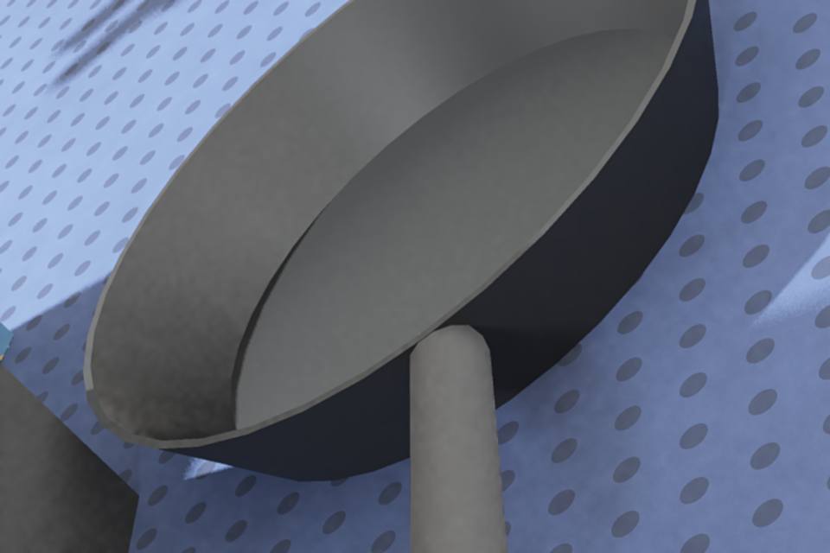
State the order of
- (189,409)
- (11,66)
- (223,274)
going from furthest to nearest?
(11,66) → (223,274) → (189,409)

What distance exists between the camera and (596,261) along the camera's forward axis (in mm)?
666

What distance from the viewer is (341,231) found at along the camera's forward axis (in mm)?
825

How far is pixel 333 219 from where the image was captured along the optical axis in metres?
0.836

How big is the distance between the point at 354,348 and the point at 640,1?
0.479ft

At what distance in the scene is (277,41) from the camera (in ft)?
3.293

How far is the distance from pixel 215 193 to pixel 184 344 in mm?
65

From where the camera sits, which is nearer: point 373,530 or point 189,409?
point 373,530

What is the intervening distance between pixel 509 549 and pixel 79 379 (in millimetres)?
298

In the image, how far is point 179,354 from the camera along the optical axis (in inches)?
31.44

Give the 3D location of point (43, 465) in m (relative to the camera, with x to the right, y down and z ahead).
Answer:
(-0.115, 0.059, 0.753)

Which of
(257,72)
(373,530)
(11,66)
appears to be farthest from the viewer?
(11,66)

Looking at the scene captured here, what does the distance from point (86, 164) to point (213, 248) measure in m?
0.230

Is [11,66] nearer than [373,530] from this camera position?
No

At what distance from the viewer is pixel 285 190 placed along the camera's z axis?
847 mm

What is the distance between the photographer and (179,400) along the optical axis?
775 millimetres

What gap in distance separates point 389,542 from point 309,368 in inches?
4.29

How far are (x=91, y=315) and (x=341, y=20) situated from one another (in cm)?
16.1

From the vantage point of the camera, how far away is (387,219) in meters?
0.808

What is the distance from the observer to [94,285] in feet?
3.099

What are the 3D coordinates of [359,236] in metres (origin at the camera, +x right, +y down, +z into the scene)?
(-0.019, -0.013, 0.813)

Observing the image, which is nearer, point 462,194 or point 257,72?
point 462,194

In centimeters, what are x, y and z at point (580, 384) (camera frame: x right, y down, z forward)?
(4.6, 3.0, 66.7)
